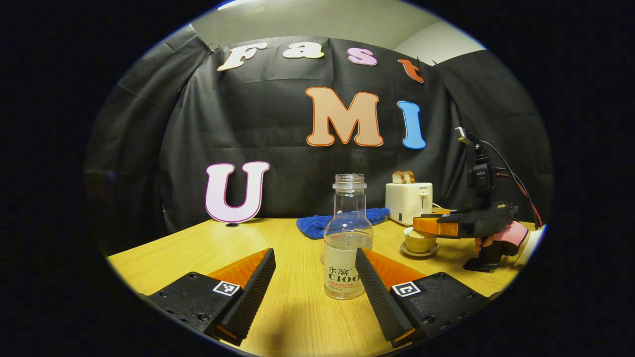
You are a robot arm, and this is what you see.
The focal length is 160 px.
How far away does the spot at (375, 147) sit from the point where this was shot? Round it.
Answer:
About 0.63 m.
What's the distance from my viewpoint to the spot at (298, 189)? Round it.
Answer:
About 0.62 m.
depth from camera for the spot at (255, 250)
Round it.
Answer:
About 0.31 m.
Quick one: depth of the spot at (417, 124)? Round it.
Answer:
About 0.63 m.
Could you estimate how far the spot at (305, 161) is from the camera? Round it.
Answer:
About 0.61 m.
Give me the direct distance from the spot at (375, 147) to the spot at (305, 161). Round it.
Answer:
About 0.30 m.
